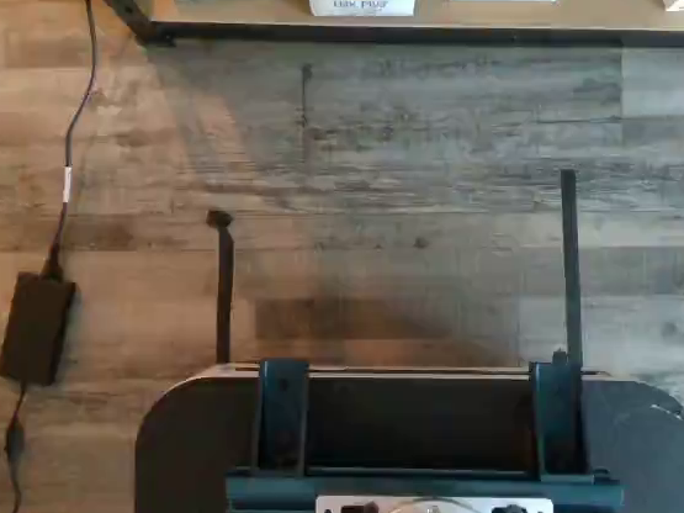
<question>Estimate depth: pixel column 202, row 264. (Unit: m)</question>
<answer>1.001 metres from the camera.</answer>
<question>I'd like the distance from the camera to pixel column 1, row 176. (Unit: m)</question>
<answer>The camera is 1.019 metres from pixel column 1, row 176.</answer>
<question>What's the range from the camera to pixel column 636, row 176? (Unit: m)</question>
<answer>It's roughly 0.972 metres from the lens.</answer>
